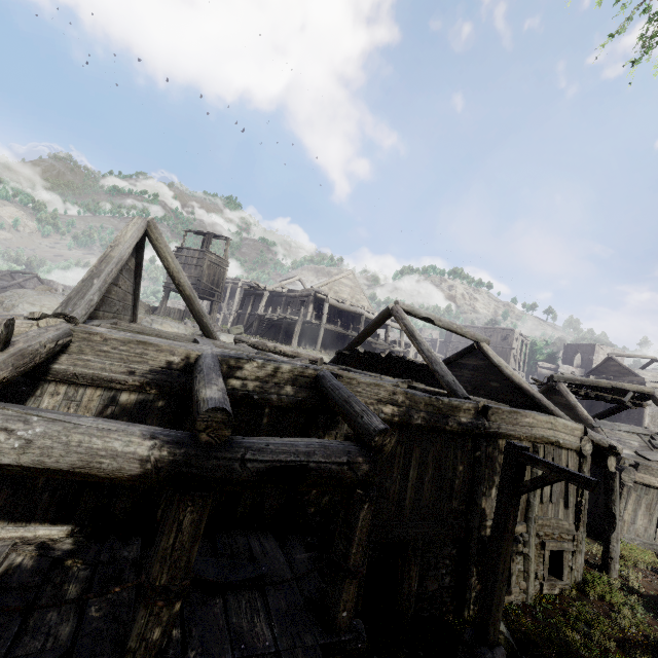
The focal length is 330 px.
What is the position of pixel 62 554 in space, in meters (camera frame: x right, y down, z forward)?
(-3.64, 3.08, 4.49)

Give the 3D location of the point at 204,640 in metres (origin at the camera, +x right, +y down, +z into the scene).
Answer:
(-1.42, 3.54, 3.74)

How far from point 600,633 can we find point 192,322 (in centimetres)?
2480

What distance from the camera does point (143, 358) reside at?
5.39 meters

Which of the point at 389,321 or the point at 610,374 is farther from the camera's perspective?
the point at 610,374

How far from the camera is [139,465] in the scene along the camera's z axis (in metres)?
3.36

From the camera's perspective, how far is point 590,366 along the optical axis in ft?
177

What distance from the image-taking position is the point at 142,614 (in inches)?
133

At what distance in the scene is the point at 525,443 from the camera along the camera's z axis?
935 centimetres

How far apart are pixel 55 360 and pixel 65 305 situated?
1.10m

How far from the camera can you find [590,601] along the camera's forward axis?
374 inches

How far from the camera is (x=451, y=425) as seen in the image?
8102mm

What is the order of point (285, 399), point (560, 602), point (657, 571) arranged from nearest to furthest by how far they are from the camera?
point (285, 399) < point (560, 602) < point (657, 571)

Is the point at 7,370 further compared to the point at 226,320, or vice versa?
the point at 226,320

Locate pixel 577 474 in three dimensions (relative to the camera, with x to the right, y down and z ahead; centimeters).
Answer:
(390, 229, 517)

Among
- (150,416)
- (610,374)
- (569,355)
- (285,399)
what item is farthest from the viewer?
(569,355)

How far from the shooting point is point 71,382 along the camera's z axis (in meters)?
4.98

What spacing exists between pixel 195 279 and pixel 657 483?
31150 mm

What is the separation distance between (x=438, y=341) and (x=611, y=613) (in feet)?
230

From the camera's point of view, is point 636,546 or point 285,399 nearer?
point 285,399

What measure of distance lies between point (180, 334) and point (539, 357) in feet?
220

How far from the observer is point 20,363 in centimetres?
347

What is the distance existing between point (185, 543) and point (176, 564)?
0.21 m
